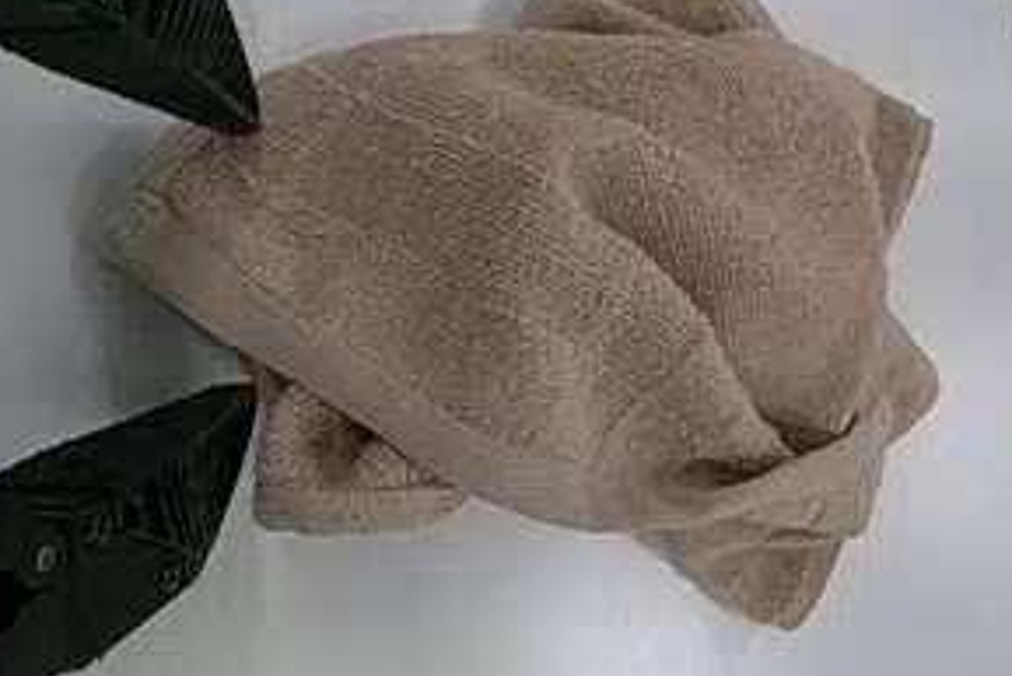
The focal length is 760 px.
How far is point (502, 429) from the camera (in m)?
0.169
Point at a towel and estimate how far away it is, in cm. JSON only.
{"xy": [530, 253], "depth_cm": 16.7}
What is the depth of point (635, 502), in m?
0.192
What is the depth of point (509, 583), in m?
0.250
